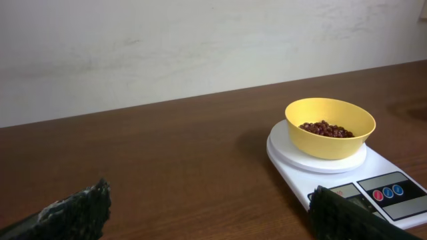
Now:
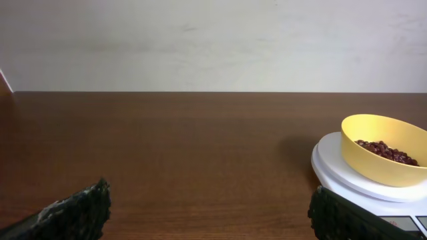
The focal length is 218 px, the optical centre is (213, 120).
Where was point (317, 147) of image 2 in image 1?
[269, 137]
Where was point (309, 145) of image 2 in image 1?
[264, 137]
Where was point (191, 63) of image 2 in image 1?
[141, 76]
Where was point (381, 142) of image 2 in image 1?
[323, 121]
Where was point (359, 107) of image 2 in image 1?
[305, 92]
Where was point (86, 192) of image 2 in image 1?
on the gripper
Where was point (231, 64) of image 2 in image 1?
[181, 71]
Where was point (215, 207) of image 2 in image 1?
[180, 216]
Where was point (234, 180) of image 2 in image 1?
[197, 184]
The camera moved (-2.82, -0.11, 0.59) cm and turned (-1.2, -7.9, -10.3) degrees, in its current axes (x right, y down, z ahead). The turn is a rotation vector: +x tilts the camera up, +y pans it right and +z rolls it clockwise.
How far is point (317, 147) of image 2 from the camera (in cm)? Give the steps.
Same point in image 1: (269, 137)
Lens distortion: small
With the camera's turn undone = (269, 137) rotated by (1.2, 7.9, 10.3) degrees = (298, 146)
Parallax in x = 298 - 317 = -19 px
Pixels from centre = 298 - 213 = 85 px
Depth = (focal length × move right - pixels from centre × move ahead) / parallax = (218 × (-2.82) - 85 × 0.59) / (-19) = (-614.76 - 50.15) / (-19) = -664.91 / (-19) = 35.0 cm
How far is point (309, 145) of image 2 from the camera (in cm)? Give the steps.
Same point in image 1: (264, 137)
Lens distortion: small
With the camera's turn undone = (264, 137) rotated by (1.2, 7.9, 10.3) degrees = (293, 145)
Parallax in x = 293 - 309 = -16 px
Pixels from centre = 293 - 213 = 80 px
Depth = (focal length × move right - pixels from centre × move ahead) / parallax = (218 × (-2.82) - 80 × 0.59) / (-16) = (-614.76 - 47.2) / (-16) = -661.96 / (-16) = 41.4 cm
